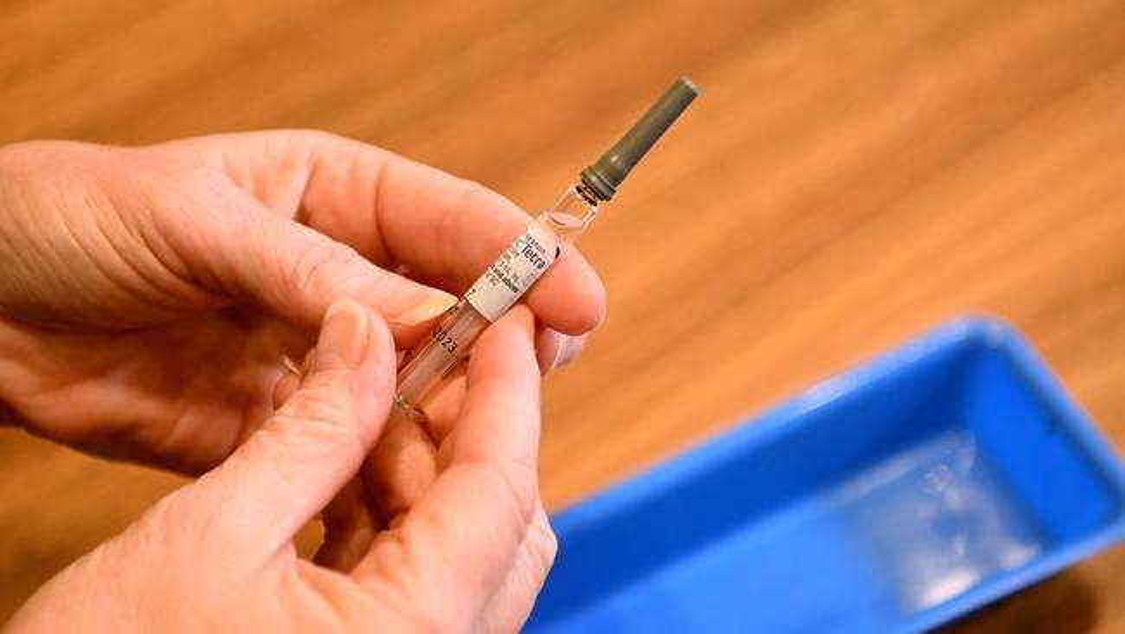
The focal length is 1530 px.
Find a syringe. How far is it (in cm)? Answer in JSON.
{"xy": [533, 252], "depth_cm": 28.7}
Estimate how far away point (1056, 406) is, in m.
0.345
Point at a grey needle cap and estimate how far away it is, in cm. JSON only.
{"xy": [637, 141], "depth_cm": 27.0}
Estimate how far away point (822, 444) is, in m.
0.372
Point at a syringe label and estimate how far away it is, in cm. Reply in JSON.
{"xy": [514, 272], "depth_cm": 28.9}
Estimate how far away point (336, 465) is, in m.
0.262
